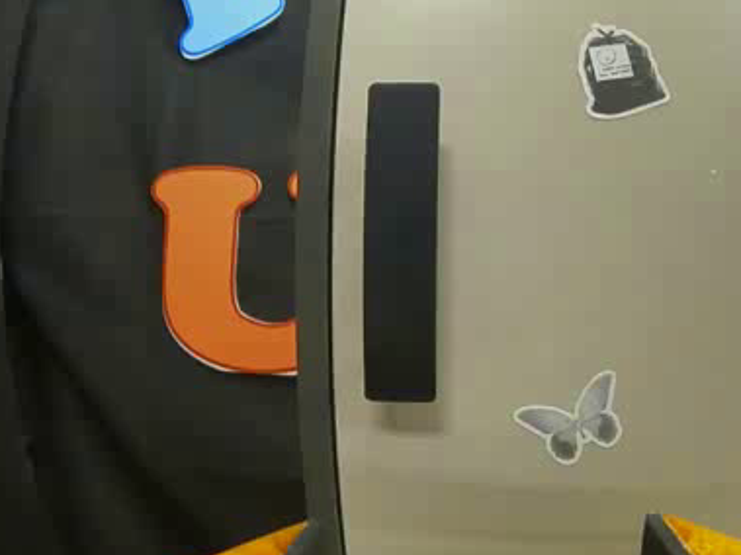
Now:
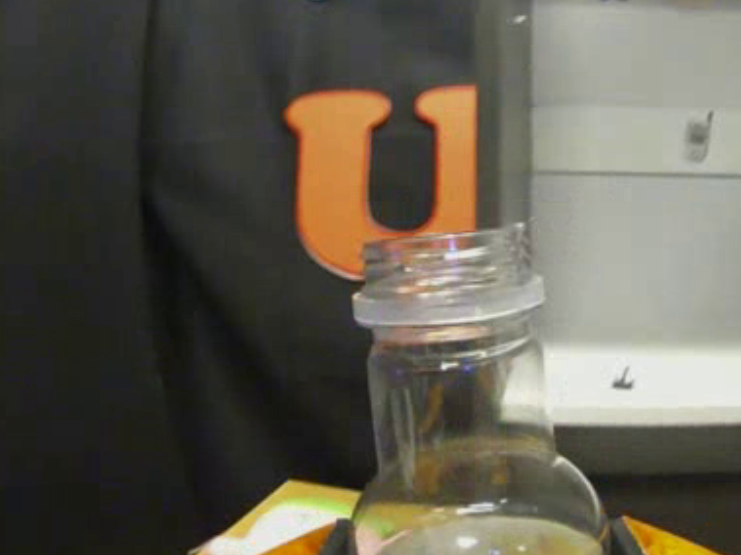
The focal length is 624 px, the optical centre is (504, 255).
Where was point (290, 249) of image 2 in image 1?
[156, 335]
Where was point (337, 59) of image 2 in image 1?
[208, 129]
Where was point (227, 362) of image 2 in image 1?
[102, 441]
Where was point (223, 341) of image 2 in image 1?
[96, 419]
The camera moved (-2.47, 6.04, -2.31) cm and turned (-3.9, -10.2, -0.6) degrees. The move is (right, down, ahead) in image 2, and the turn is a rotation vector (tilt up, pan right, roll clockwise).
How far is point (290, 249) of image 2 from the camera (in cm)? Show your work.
In image 1: (156, 335)
Lens distortion: too large to triangulate
Estimated depth: about 80.7 cm
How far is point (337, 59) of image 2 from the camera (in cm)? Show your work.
In image 1: (208, 129)
Lens distortion: too large to triangulate
Estimated depth: about 81.5 cm
